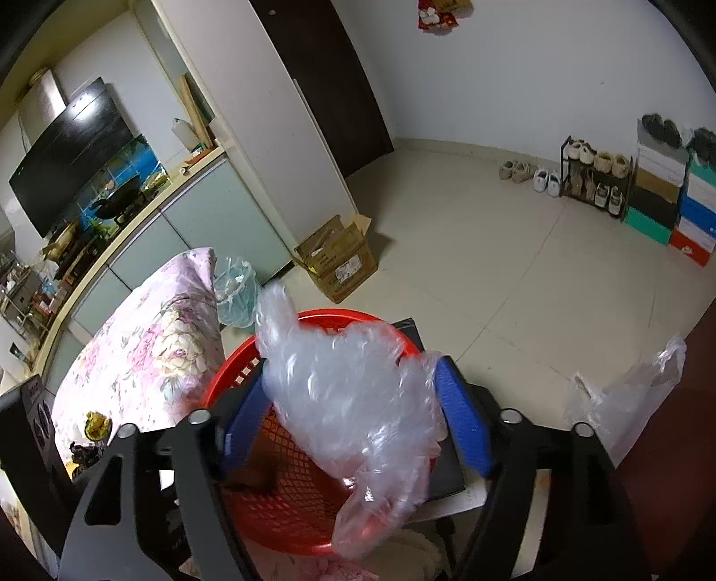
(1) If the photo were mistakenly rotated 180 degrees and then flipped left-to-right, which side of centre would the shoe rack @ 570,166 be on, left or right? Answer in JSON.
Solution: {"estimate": "right"}
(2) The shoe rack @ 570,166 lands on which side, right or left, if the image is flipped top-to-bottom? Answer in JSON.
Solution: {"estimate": "right"}
